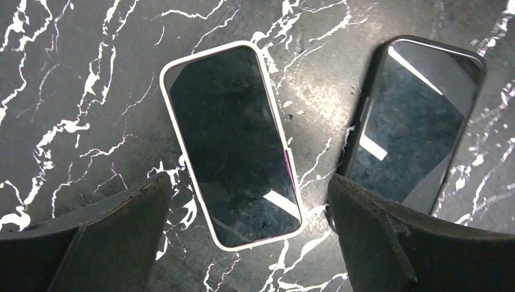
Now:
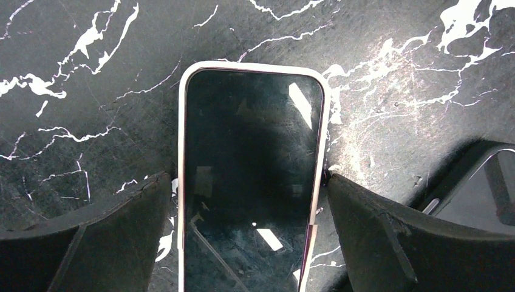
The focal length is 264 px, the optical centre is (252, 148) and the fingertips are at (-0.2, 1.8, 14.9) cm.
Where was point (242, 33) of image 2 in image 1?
[186, 37]
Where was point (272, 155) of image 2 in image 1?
[238, 110]
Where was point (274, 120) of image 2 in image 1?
[230, 85]
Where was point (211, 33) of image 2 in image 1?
[167, 45]
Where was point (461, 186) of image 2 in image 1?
[378, 79]
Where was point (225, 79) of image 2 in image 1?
[186, 70]
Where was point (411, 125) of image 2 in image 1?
[328, 52]
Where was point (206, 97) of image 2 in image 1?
[179, 87]
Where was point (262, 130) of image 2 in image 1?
[225, 94]
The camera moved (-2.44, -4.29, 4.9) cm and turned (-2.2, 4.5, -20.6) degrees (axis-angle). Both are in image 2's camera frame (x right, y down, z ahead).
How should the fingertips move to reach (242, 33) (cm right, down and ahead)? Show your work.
Same point in image 1: (186, 37)
Lens distortion: small
Corrected for the turn = (186, 37) rotated by (2.2, -4.5, 20.6) degrees = (210, 2)
Shift in x = 210 - 242 = -32 px
Pixels from centre = 210 - 252 = -42 px
Depth = (focal length * move right - pixels from centre * move ahead) / shift = (264 * (-2.44) - (-42) * 4.9) / (-32) = (-644.16 - (-205.8)) / (-32) = -438.36 / (-32) = 13.7 cm
Right of the camera = (x - centre x) * depth / focal length = (242 - 252) * 13.7 / 264 = -0.5 cm
Down from the camera = (y - centre y) * depth / focal length = (33 - 148) * 13.7 / 264 = -6.0 cm
Offset = (right, down, depth) - fingertips = (-0.5, -6.0, 13.7) - (-0.2, 1.8, 14.9) = (-0.3, -7.8, -1.2) cm
Would closing now pinch that exact spot? no
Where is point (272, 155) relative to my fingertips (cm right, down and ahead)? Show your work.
Same point in image 1: (238, 110)
Lens distortion: small
Corrected for the turn = (238, 110) rotated by (2.2, -4.5, 20.6) degrees = (234, 93)
Shift in y = 93 - 155 = -62 px
Pixels from centre = 93 - 148 = -55 px
Depth = (focal length * move down - pixels from centre * move ahead) / shift = (264 * (-4.29) - (-55) * 4.9) / (-62) = (-1132.56 - (-269.5)) / (-62) = -863.06 / (-62) = 13.9 cm
Right of the camera = (x - centre x) * depth / focal length = (272 - 252) * 13.9 / 264 = 1.1 cm
Down from the camera = (y - centre y) * depth / focal length = (155 - 148) * 13.9 / 264 = 0.4 cm
Offset = (right, down, depth) - fingertips = (1.1, 0.4, 13.9) - (-0.2, 1.8, 14.9) = (1.3, -1.4, -1.0) cm
Would closing now pinch that exact spot? maybe
